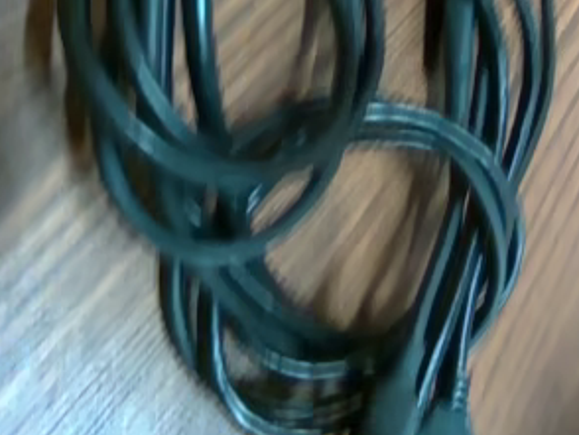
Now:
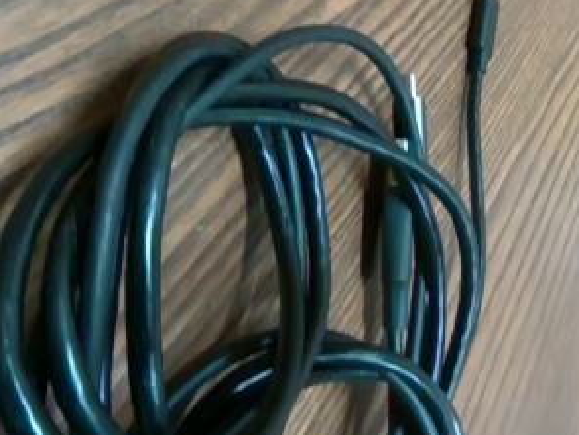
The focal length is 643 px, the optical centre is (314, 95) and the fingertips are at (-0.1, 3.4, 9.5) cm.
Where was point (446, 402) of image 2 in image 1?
[505, 182]
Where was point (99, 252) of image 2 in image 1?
out of view
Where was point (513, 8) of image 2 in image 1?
out of view
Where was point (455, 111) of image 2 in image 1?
out of view
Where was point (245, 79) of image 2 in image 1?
out of view
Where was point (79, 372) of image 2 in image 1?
[141, 62]
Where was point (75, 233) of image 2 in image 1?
out of view
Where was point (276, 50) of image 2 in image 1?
out of view
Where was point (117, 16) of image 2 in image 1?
out of view
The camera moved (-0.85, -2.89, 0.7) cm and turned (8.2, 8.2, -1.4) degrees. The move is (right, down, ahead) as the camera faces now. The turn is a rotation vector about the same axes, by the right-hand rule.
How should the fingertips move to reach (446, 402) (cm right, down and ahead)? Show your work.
Match in image 1: (505, 182)
Lens distortion: small
With the camera's turn undone = (505, 182) rotated by (-8.2, -8.2, 1.4) degrees = (409, 278)
Parallax in y = 278 - 402 = -124 px
Pixels from centre = 278 - 95 = 183 px
Depth = (focal length * move down - pixels from centre * move ahead) / parallax = (643 * (-2.89) - 183 * 0.7) / (-124) = (-1858.27 - 128.1) / (-124) = -1986.37 / (-124) = 16.0 cm
Right of the camera = (x - centre x) * depth / focal length = (446 - 314) * 16.0 / 643 = 3.3 cm
Down from the camera = (y - centre y) * depth / focal length = (402 - 95) * 16.0 / 643 = 7.6 cm
Offset = (right, down, depth) - fingertips = (3.3, 7.6, 16.0) - (-0.1, 3.4, 9.5) = (3.4, 4.2, 6.5) cm
Between the fingers? no
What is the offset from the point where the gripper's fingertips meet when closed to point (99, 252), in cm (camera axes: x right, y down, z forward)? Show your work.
Match in image 1: out of view, so can't triangulate
Estimated depth ~ 9.7 cm
Right of the camera = (x - centre x) * depth / focal length = (99 - 314) * 9.7 / 643 = -3.2 cm
Down from the camera = (y - centre y) * depth / focal length = (252 - 95) * 9.7 / 643 = 2.4 cm
Offset = (right, down, depth) - fingertips = (-3.2, 2.4, 9.7) - (-0.1, 3.4, 9.5) = (-3.1, -1.0, 0.2) cm
Between the fingers? maybe
